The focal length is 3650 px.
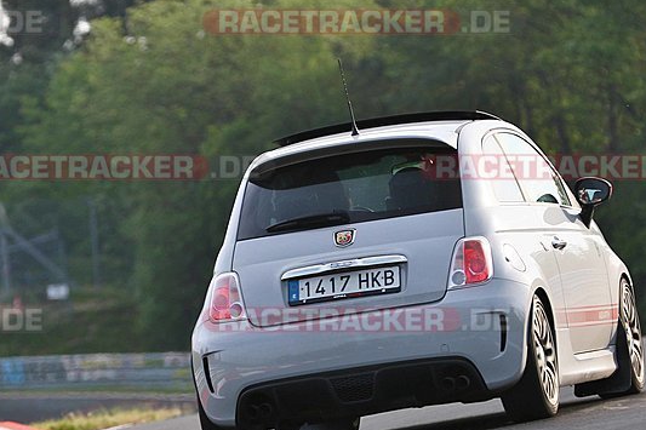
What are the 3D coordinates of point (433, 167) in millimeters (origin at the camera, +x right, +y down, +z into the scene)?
(622, -266, 20588)

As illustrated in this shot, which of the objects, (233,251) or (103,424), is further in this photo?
(103,424)

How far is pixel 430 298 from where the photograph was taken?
64.2 ft

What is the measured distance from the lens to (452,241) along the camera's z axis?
64.8 feet

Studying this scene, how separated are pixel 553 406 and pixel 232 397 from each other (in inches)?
78.8

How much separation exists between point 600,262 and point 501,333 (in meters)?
3.86

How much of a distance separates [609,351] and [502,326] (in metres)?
3.77

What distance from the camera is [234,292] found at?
798 inches

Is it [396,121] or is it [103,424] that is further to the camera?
[103,424]

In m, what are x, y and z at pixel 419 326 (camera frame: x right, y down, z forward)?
(0.52, 0.60, 19.50)

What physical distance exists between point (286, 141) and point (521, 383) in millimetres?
2903

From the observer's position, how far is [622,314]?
23.8 metres

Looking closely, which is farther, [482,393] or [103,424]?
[103,424]

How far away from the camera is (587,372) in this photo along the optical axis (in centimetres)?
2208

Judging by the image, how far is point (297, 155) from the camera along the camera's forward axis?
68.8 feet

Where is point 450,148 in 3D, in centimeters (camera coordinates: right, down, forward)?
(72, -38, 2074)

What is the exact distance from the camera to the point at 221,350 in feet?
66.3

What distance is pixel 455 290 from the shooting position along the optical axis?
64.1 feet

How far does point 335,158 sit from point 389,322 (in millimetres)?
1656

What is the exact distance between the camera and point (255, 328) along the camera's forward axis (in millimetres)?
19992

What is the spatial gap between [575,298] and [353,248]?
2407 millimetres
